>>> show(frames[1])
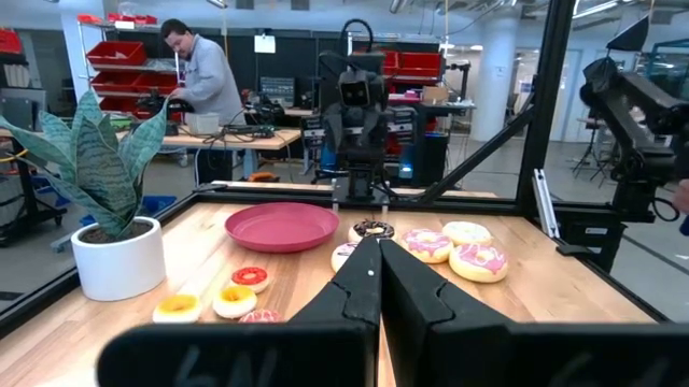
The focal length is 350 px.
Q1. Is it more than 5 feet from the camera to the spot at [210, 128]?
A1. Yes

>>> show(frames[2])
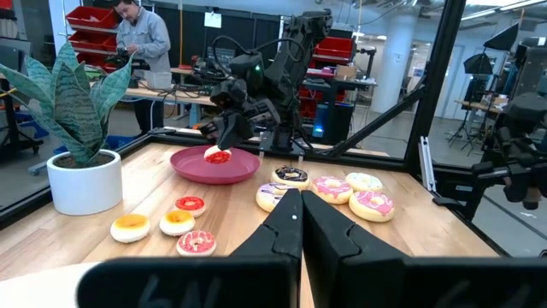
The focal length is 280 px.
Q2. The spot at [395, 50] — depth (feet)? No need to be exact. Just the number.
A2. 14

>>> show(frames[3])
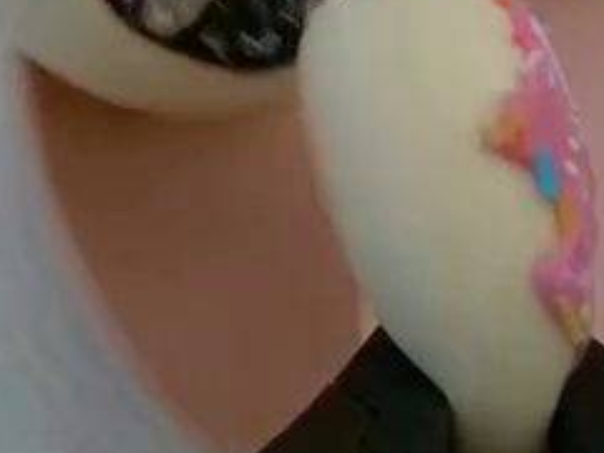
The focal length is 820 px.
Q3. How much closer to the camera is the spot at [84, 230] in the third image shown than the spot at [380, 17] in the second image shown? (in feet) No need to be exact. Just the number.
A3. 14

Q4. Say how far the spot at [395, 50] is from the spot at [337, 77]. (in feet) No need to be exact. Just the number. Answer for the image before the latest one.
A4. 6

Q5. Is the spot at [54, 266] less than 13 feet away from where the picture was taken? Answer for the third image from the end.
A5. Yes

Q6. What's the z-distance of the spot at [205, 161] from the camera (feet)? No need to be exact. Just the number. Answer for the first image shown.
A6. 7

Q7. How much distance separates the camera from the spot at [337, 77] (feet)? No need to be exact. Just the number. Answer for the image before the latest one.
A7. 10

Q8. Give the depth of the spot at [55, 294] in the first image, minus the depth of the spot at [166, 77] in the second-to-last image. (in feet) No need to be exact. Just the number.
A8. -6

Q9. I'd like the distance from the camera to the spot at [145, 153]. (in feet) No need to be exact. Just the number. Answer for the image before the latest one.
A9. 2

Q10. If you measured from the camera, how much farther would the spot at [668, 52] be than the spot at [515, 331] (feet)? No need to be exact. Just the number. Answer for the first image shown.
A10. 13

